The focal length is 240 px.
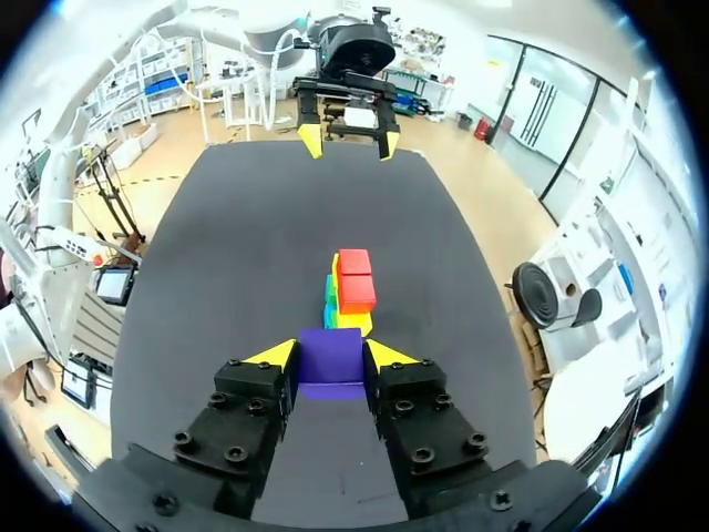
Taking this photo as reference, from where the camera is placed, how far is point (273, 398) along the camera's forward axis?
0.206 feet

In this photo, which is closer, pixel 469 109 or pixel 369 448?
pixel 369 448

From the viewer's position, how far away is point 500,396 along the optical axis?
0.259 meters

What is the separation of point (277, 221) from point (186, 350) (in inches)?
10.70

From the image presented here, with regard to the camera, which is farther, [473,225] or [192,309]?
[473,225]

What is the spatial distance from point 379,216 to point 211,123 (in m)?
3.151

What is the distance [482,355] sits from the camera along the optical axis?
0.996ft

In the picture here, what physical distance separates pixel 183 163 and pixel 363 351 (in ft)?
8.173

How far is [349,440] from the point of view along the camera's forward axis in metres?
0.219

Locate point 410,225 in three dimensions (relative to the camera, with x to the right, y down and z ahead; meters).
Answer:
(0.144, -0.066, 0.457)

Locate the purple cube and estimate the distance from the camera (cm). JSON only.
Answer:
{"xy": [330, 357], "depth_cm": 9.5}

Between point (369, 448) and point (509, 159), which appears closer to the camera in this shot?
point (369, 448)

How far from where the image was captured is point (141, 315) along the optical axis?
0.263 metres

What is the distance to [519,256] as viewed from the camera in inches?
63.39

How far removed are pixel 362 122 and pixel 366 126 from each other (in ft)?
0.201

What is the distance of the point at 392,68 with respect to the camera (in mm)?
2928

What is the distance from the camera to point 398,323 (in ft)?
1.072

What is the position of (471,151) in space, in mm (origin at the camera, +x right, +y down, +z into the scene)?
(1964, -1588, 2826)
